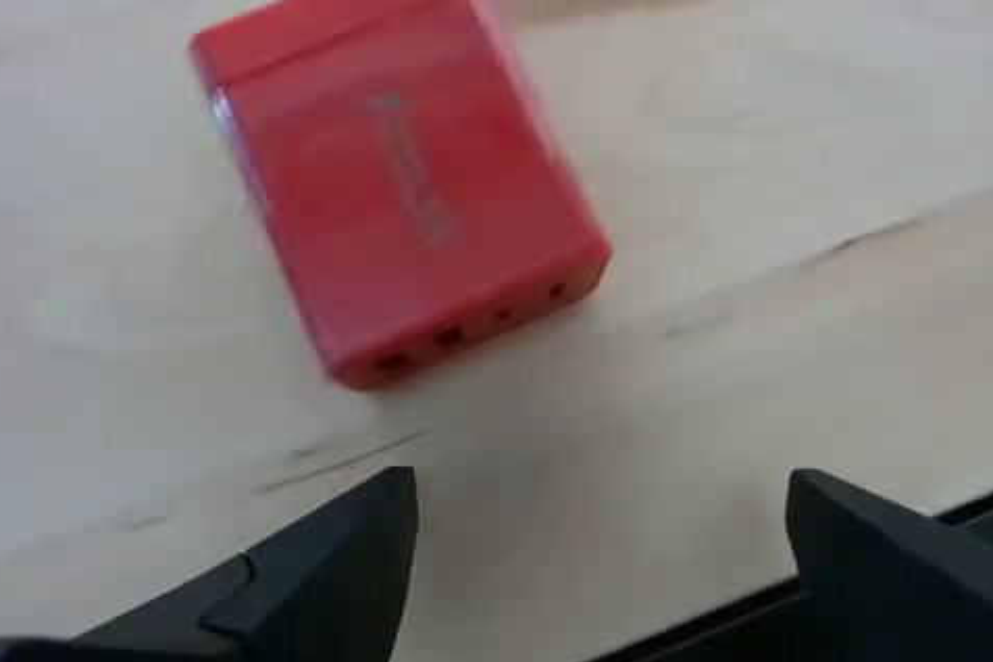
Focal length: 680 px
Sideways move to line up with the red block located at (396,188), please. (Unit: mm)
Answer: 31 mm left
